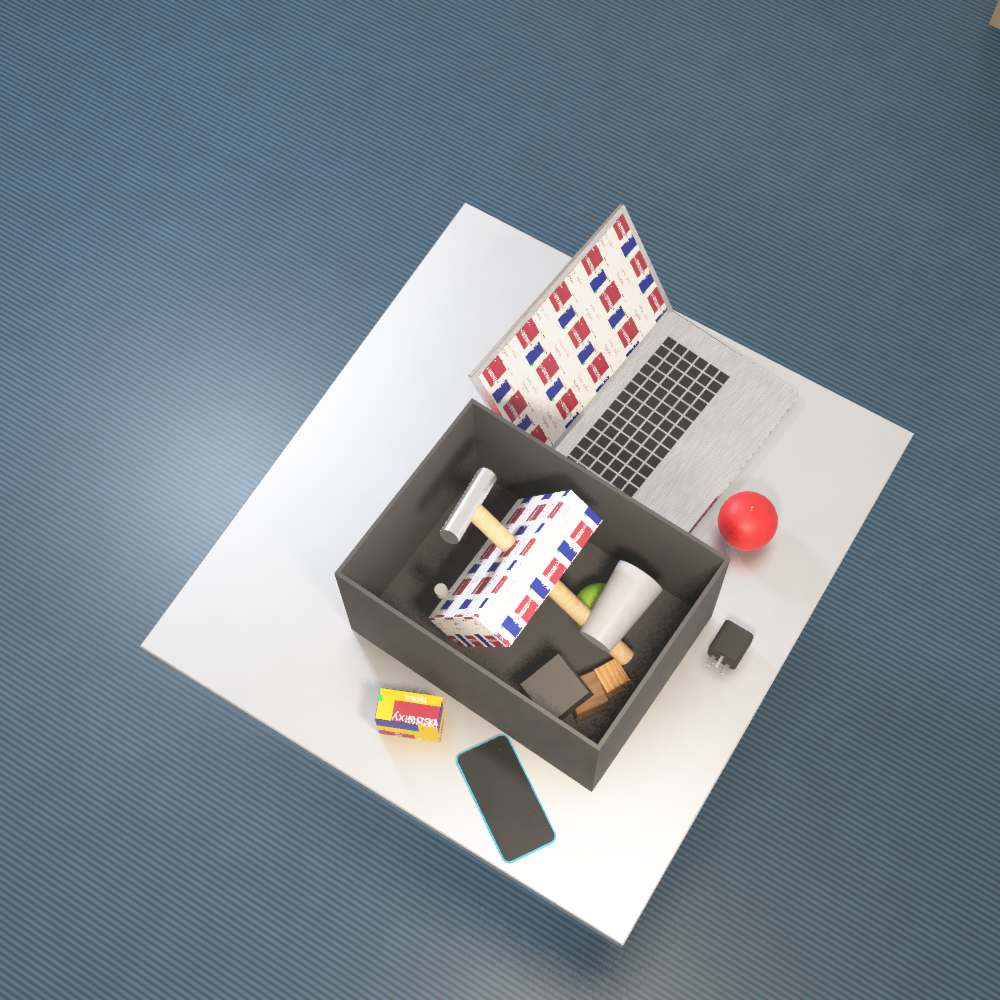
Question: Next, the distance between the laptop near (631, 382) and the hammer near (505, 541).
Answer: 0.41 meters

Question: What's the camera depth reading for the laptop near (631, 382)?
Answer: 2.35 meters

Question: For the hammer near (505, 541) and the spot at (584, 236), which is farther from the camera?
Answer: the spot at (584, 236)

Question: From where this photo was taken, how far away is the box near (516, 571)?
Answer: 2.00 meters

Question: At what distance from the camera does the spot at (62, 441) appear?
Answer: 3.17 meters

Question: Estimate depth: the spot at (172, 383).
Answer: 3.22 meters

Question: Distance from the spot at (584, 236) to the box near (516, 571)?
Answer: 1.50 meters

